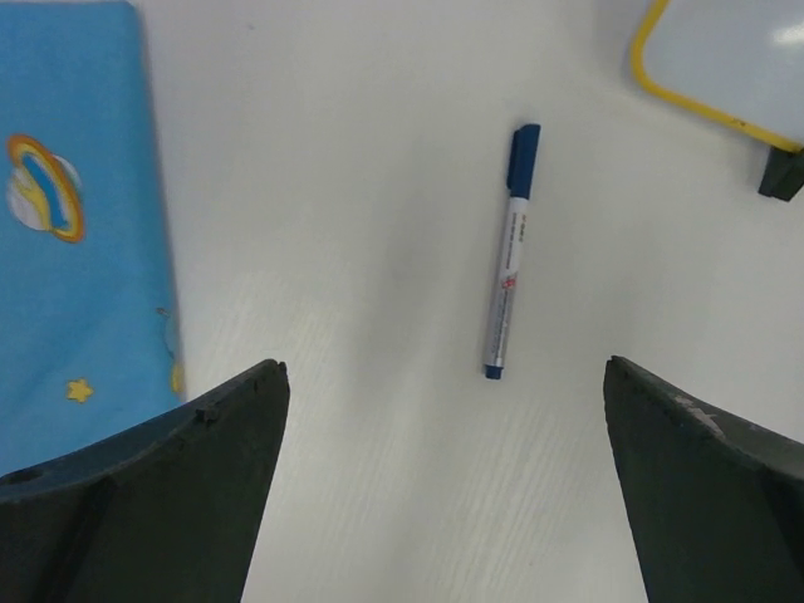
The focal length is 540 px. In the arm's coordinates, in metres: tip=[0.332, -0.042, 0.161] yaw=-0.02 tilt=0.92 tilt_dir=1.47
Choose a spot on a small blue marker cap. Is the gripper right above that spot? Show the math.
Small blue marker cap: at (525, 137)
Spot straight below the gripper: (415, 347)
Error right in the image ≈ 0.060 m
Error up in the image ≈ 0.114 m
Image right, in the arm's axes = (cos(yaw), sin(yaw)) = (cos(-0.02), sin(-0.02)) = (1.000, -0.020)
Image up, in the arm's axes = (-sin(yaw), cos(yaw)) = (0.020, 1.000)
Move = error right × image right + error up × image up = 0.060 × (1.000, -0.020) + 0.114 × (0.020, 1.000) = (0.062, 0.113) m
Target = tip + move = (0.332, -0.042) + (0.062, 0.113) = (0.394, 0.071) m
Distance to move = √(0.062² + 0.113²) = 0.129 m
Lined up (within 0.02 m)? 0.129 ≥ 0.02, so no
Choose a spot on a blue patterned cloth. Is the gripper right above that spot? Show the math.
Blue patterned cloth: at (44, 369)
Spot straight below the gripper: (415, 347)
Error right in the image ≈ -0.183 m
Error up in the image ≈ -0.010 m
Image right, in the arm's axes = (cos(yaw), sin(yaw)) = (cos(-0.02), sin(-0.02)) = (1.000, -0.020)
Image up, in the arm's axes = (-sin(yaw), cos(yaw)) = (0.020, 1.000)
Move = error right × image right + error up × image up = -0.183 × (1.000, -0.020) + (-0.010) × (0.020, 1.000) = (-0.183, -0.006) m
Target = tip + move = (0.332, -0.042) + (-0.183, -0.006) = (0.149, -0.048) m
Distance to move = √((-0.183)² + (-0.006)²) = 0.183 m
Lined up (within 0.02 m)? 0.183 ≥ 0.02, so no
